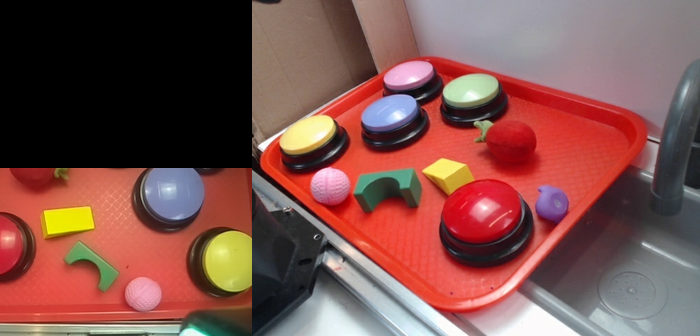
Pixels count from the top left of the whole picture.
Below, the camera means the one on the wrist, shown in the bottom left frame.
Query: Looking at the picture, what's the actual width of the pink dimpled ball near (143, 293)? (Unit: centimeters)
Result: 4.3 cm
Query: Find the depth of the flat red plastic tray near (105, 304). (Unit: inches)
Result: 11.5 in
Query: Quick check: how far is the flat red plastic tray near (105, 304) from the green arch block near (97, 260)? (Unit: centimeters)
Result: 5.6 cm
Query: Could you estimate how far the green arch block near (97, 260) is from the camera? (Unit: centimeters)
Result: 28.3 cm
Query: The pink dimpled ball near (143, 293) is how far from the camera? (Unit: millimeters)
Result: 277 mm
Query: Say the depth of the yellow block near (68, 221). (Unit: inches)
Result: 11.4 in
